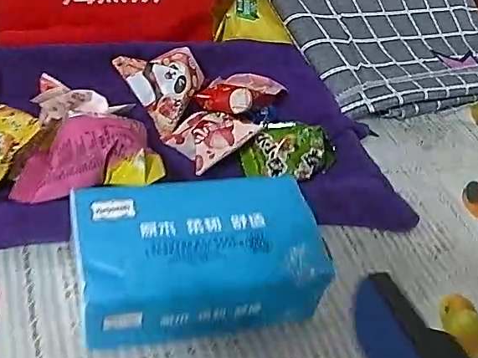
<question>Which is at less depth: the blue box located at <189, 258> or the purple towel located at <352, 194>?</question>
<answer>blue box</answer>
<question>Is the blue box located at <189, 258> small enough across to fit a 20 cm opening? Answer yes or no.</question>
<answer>Yes</answer>
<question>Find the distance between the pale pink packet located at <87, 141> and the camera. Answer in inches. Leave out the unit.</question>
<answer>14.0</answer>
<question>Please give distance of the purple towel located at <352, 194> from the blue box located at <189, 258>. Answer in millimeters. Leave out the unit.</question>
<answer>165</answer>
